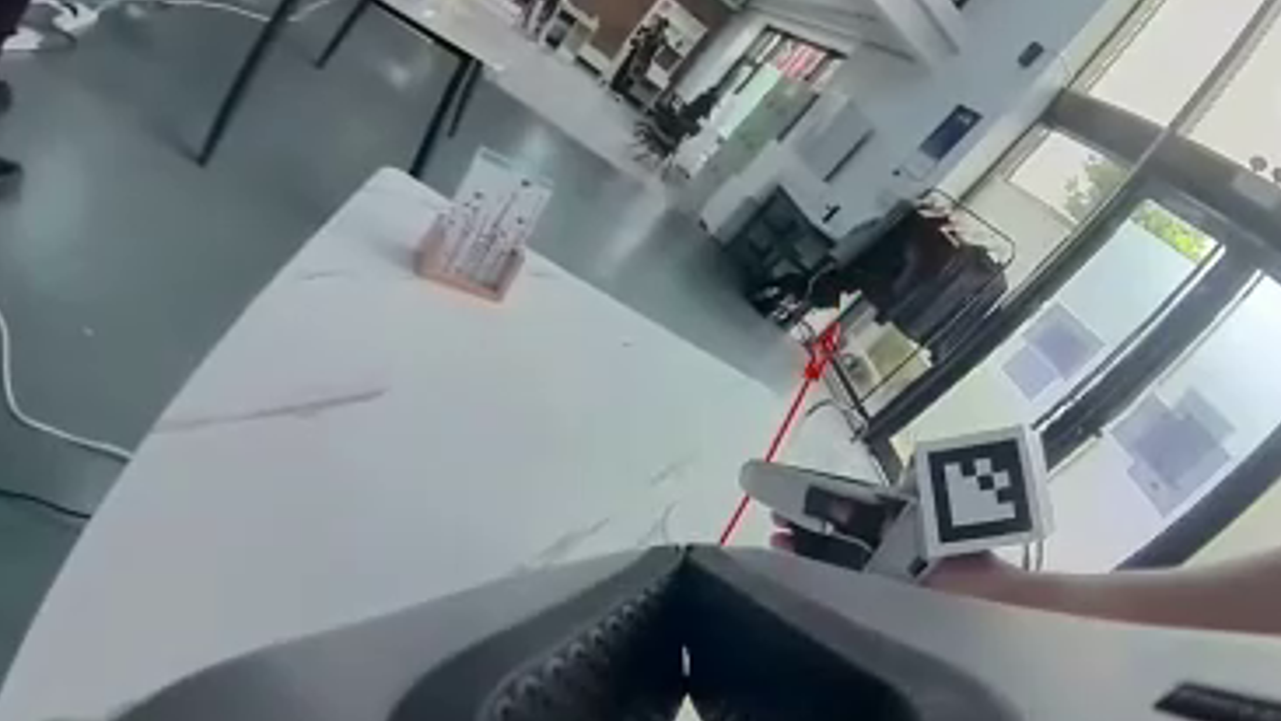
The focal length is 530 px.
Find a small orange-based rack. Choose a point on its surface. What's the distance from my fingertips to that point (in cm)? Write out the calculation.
Where the fingertips would meet: at (707, 535), depth ≈ 11.0 cm
Small orange-based rack: at (474, 229), depth ≈ 53.1 cm
Forward = object depth - fingertip depth = 53.1 - 11.0 = 42.1 cm
Right of the fingertips ≈ -21.3 cm
Down from the fingertips ≈ -12.0 cm
Distance = √(forward² + right² + down²) = √(42.1² + (-21.3)² + (-12.0)²) = 48.7 cm
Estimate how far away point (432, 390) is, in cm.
42.2
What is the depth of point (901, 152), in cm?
386.0
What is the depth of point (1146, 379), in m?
2.118
